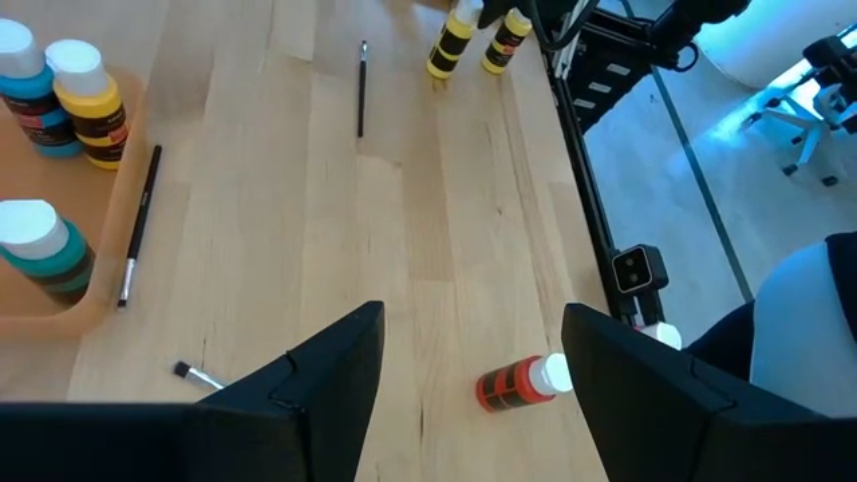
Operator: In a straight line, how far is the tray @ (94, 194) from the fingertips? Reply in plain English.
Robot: The distance separating the tray @ (94, 194) from the fingertips is 0.349 metres.
